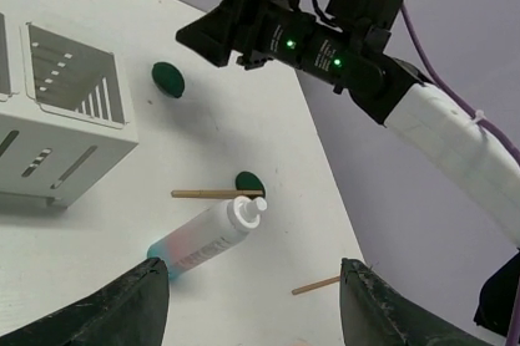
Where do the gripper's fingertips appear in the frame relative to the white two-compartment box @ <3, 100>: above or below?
Below.

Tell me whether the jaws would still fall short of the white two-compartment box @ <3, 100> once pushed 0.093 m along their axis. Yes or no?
Yes.

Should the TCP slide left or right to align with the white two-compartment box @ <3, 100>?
Left.

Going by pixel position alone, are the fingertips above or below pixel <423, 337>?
Above.

